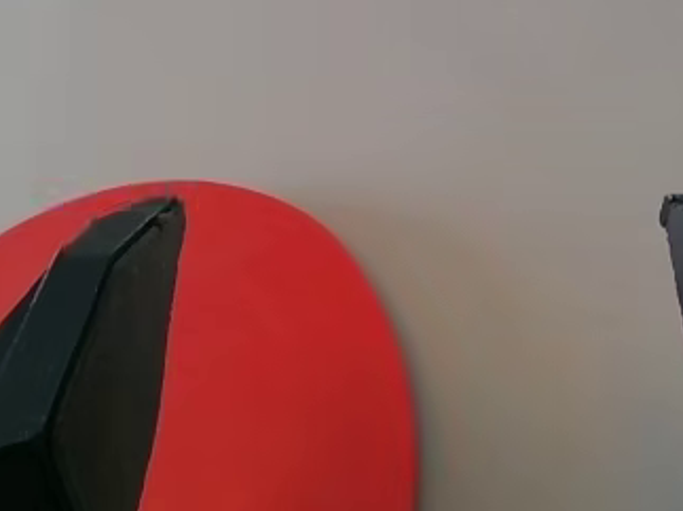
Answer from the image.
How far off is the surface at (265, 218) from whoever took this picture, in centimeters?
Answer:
26.3
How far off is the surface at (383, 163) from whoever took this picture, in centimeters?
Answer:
29.6
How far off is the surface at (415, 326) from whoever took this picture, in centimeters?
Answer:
24.9
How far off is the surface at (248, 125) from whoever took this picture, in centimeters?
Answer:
31.7
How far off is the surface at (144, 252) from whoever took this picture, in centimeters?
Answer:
10.7
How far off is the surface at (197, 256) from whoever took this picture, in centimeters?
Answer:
25.5
